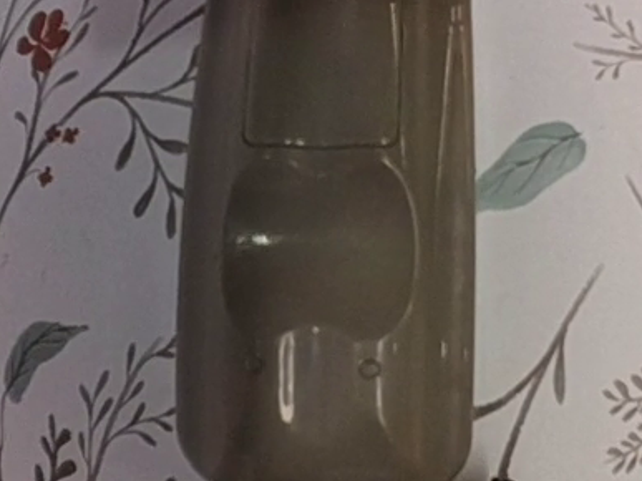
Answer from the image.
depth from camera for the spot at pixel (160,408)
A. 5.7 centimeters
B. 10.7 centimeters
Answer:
B
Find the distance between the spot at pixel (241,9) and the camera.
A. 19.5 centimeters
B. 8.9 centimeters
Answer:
B
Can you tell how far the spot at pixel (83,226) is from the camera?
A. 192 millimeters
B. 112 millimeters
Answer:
B
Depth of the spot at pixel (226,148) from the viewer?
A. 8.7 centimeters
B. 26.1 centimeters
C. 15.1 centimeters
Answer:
A
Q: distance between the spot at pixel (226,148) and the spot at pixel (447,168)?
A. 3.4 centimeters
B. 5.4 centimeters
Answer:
A
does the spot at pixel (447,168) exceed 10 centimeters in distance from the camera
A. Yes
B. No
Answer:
B
